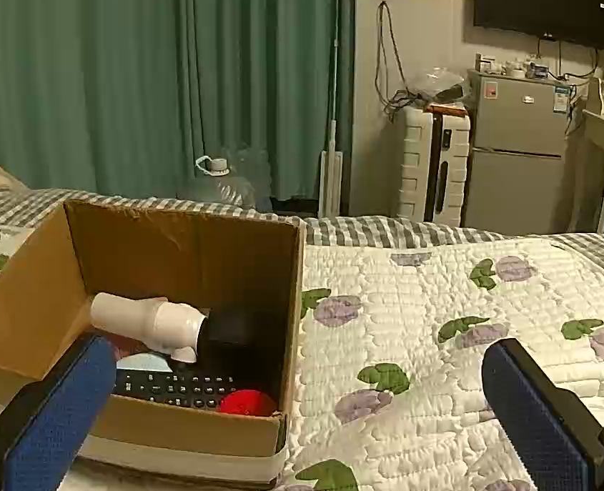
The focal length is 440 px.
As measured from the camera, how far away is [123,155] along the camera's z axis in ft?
5.745

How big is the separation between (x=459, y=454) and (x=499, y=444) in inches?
1.08

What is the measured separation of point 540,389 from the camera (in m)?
0.079

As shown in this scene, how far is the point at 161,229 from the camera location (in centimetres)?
36.5

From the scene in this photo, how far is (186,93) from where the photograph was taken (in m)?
2.155

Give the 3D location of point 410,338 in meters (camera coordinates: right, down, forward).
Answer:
(0.097, 0.084, 0.382)

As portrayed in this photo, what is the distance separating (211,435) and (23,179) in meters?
1.364

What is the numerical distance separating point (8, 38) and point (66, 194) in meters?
0.863

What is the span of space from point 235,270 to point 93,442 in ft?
0.648

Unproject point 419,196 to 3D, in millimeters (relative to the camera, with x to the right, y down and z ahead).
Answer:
(471, -191, 1726)

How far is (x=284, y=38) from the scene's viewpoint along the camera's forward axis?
6.504ft

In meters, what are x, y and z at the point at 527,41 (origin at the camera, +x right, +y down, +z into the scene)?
(1.058, -0.928, 1.697)

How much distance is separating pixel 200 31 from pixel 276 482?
7.320 feet

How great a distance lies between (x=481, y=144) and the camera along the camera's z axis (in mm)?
1604

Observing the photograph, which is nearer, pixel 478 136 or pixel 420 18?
pixel 478 136

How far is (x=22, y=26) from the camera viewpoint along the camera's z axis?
1061 mm

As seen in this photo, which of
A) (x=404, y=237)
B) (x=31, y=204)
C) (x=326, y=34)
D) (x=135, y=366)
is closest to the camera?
(x=135, y=366)

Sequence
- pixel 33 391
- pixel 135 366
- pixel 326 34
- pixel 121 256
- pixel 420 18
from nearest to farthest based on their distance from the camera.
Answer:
pixel 33 391, pixel 135 366, pixel 121 256, pixel 420 18, pixel 326 34

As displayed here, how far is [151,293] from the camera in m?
0.406

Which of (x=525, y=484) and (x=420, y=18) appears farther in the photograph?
(x=420, y=18)

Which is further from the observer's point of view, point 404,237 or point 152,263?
point 404,237

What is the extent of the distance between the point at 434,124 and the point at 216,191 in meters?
0.874

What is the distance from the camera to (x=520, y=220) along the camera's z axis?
1713 mm
